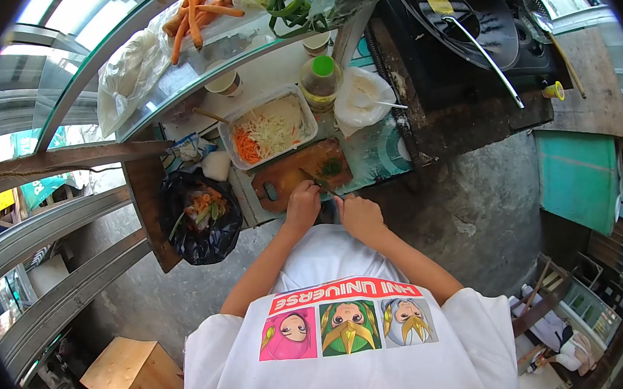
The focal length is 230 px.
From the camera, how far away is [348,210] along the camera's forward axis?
0.46 m

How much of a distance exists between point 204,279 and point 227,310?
1.35 m

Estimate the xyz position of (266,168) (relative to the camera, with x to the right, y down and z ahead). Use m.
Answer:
(-0.108, -0.063, 0.538)

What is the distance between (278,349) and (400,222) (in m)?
1.27

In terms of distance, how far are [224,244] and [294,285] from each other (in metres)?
0.21

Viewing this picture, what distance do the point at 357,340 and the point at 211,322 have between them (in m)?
0.22

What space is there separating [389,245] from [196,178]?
46.4 centimetres

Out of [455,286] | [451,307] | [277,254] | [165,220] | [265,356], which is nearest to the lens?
[265,356]

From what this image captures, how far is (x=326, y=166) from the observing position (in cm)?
54.0

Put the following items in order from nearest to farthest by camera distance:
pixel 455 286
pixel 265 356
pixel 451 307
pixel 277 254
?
pixel 265 356, pixel 451 307, pixel 455 286, pixel 277 254

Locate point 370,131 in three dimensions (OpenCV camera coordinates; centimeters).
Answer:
(14.2, -15.5, 53.3)

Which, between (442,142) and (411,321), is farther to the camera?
(442,142)

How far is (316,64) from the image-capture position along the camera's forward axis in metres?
0.29

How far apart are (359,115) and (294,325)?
39.6 cm

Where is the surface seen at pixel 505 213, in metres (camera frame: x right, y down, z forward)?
(1.515, 0.125, 1.311)

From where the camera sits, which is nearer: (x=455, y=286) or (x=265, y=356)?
(x=265, y=356)

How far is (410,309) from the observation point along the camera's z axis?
0.755 feet

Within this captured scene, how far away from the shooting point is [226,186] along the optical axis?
1.762 feet

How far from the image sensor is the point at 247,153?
1.692 feet

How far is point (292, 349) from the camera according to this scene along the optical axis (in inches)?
8.14

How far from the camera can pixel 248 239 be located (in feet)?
4.51

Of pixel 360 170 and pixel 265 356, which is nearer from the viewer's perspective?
pixel 265 356

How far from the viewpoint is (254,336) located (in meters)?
0.23
